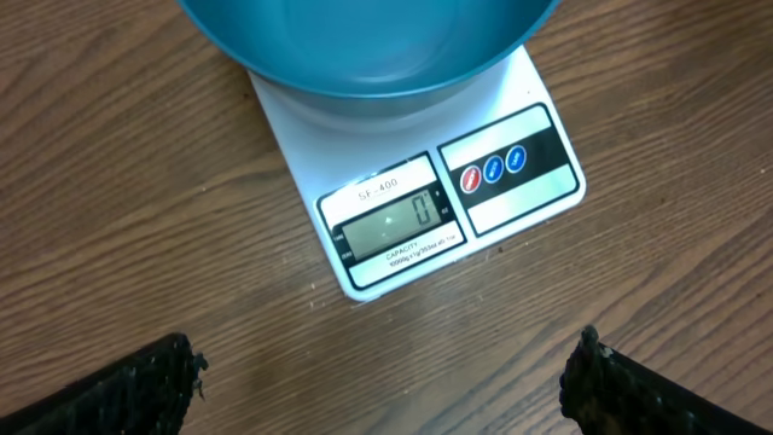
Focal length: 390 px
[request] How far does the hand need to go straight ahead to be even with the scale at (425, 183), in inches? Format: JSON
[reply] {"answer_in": 5}
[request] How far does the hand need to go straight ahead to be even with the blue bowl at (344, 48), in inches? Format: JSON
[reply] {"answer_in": 6}
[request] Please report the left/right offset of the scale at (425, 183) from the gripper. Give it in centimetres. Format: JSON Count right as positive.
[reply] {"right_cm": 2}
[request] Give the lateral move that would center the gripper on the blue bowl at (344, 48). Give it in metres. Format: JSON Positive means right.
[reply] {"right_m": -0.02}
